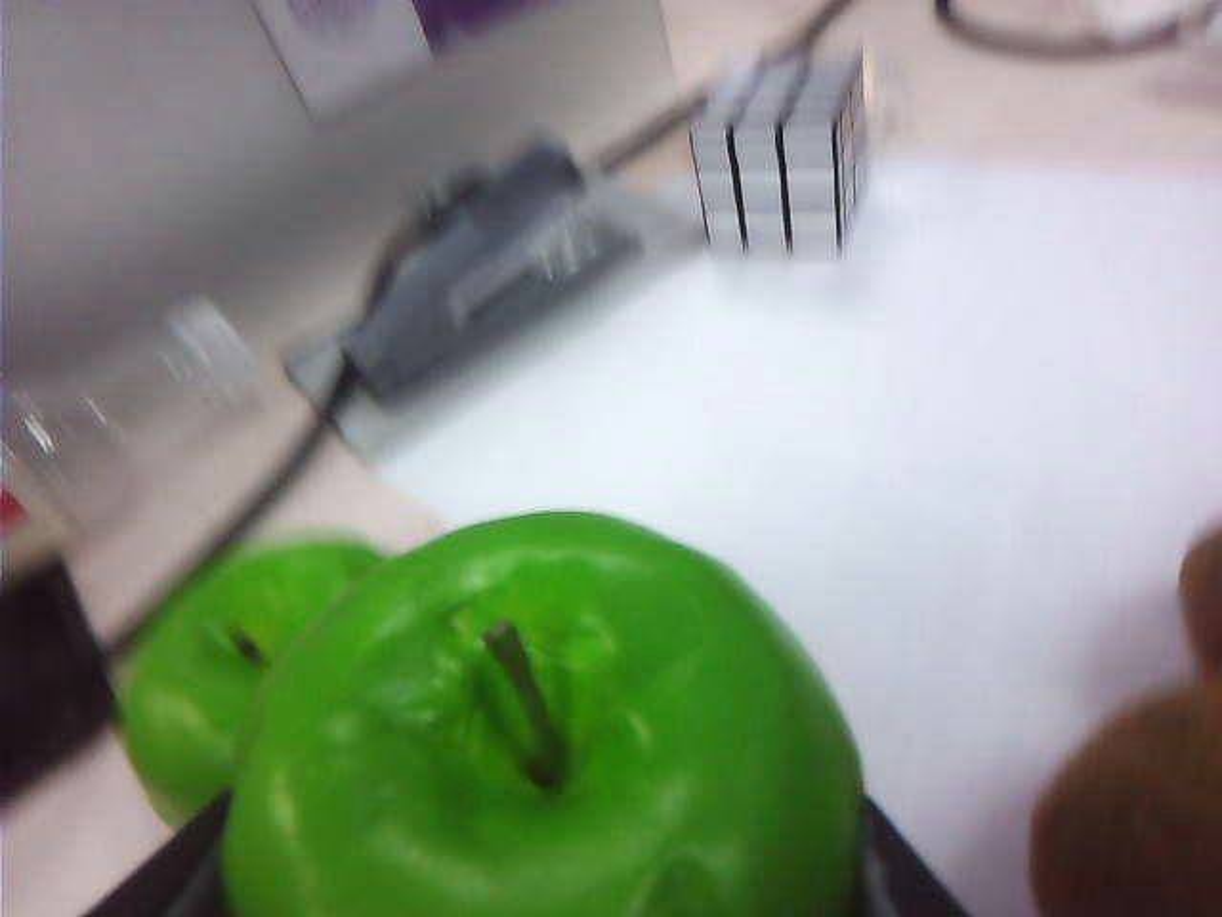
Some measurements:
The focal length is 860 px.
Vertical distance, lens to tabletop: 22 centimetres
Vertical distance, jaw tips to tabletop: 13 centimetres
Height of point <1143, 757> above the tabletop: 4 centimetres
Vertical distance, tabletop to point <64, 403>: 5 centimetres
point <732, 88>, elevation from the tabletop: 6 centimetres
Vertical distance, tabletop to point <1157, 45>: 0 centimetres
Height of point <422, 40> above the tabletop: 9 centimetres
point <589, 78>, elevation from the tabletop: 4 centimetres
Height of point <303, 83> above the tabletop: 10 centimetres
